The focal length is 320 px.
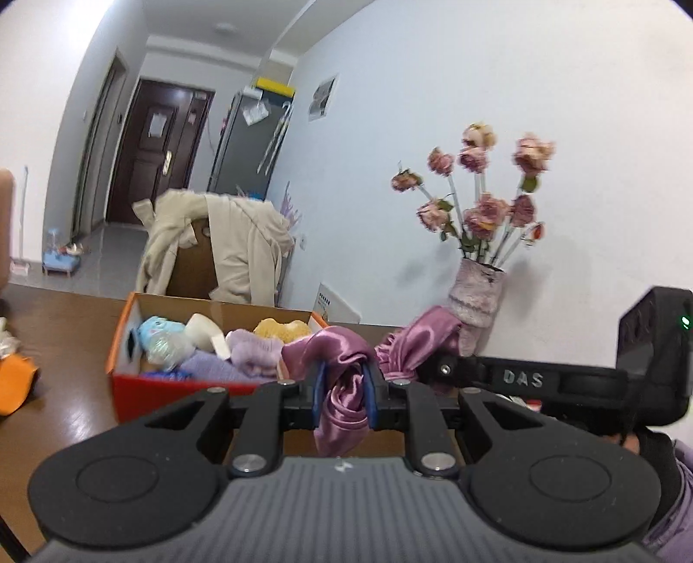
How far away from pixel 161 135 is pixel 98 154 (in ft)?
3.416

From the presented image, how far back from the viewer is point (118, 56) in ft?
6.567

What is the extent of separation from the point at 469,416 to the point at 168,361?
0.376 meters

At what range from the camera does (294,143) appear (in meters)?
2.415

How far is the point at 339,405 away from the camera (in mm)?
137

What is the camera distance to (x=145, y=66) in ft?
9.689

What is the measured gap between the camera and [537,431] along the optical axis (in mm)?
63

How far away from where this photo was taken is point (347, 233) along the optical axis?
1503 mm

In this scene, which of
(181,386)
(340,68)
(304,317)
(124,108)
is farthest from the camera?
(124,108)

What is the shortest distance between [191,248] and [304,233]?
1010mm

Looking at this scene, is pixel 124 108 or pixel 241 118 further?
pixel 124 108

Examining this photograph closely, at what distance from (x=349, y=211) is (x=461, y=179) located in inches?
27.02

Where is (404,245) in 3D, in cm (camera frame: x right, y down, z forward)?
(20.9, -15.6, 114.1)

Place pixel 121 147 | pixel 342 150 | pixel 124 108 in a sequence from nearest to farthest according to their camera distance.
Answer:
pixel 342 150 < pixel 124 108 < pixel 121 147

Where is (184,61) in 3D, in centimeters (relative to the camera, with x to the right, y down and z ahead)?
(-219.4, -309.8, 316.8)

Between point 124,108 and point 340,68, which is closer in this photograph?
point 340,68

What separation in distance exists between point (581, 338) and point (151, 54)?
5130 mm

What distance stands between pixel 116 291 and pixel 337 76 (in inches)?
87.57

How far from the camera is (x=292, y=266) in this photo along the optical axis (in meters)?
2.044

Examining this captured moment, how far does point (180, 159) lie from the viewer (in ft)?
12.354

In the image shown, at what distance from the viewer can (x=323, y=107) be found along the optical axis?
6.487 feet

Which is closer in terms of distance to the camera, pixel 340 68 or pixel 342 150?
pixel 342 150

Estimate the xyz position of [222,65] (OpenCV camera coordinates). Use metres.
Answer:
(-1.693, -3.070, 3.421)
